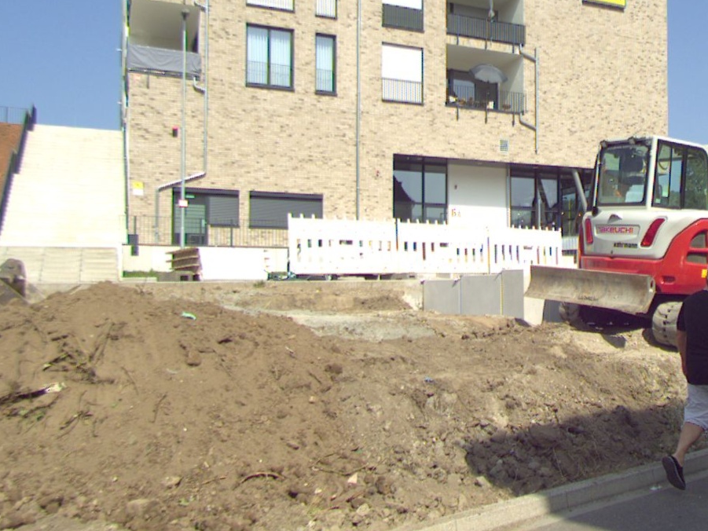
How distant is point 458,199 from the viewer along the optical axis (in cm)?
3622

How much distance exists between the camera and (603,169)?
10190 millimetres

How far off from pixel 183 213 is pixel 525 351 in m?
24.5

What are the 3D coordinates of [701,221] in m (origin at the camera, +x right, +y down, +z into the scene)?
(3.96, -0.49, 8.45)

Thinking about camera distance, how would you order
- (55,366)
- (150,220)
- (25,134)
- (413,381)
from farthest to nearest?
(25,134), (150,220), (413,381), (55,366)

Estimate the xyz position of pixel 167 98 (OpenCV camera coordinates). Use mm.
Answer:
(-6820, -6022, 30705)

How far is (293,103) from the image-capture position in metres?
32.1

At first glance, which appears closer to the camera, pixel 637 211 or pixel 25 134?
pixel 637 211

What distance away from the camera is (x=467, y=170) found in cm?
3647

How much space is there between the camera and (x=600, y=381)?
23.1 feet

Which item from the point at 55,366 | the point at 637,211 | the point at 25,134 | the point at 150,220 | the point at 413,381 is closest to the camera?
the point at 55,366

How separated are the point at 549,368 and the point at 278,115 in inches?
1032

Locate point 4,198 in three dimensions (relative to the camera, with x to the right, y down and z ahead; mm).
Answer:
(-12527, -2364, 30800)

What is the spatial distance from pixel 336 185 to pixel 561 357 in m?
25.1

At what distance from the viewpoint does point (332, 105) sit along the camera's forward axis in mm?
32533

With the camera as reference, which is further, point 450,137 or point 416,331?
point 450,137

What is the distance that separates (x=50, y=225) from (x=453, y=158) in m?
17.0

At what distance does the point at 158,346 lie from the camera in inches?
241

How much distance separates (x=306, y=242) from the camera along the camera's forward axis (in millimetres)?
13332

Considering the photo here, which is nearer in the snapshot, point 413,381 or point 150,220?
point 413,381

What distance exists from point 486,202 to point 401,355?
3027 cm

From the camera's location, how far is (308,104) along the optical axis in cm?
3225

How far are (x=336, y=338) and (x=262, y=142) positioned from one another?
81.6ft
